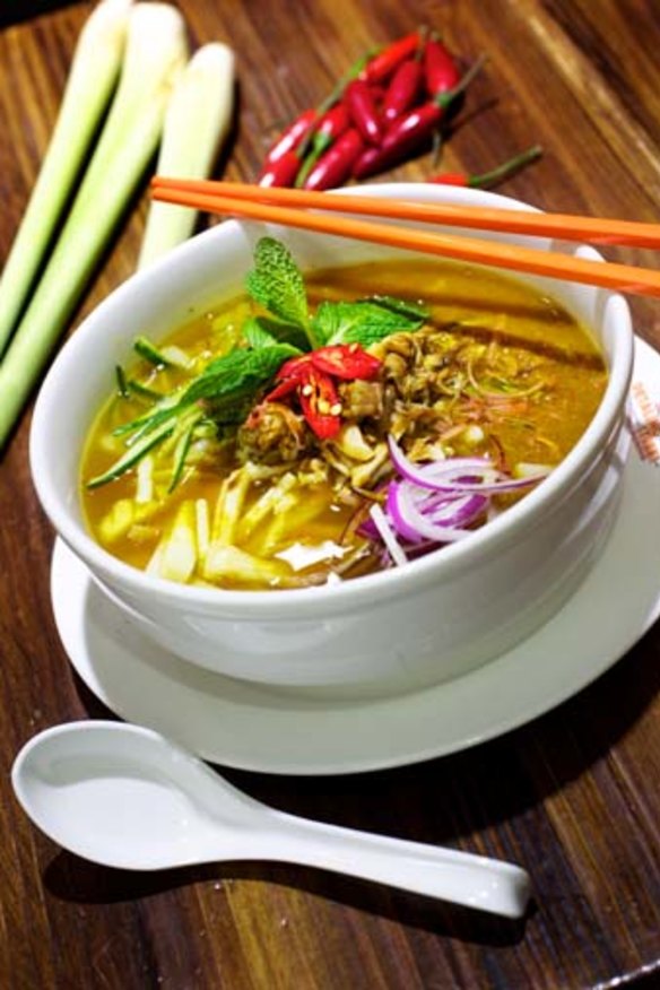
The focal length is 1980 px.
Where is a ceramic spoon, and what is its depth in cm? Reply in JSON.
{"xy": [219, 821], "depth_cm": 54.5}
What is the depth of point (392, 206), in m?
0.603
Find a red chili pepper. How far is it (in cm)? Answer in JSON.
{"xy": [410, 131], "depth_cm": 75.1}
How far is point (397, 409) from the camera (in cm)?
57.8
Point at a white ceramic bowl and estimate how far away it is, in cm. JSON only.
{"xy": [361, 609], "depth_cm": 50.9}
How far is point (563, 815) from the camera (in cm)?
54.0
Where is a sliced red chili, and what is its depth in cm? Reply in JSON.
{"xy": [346, 361], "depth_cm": 57.4}
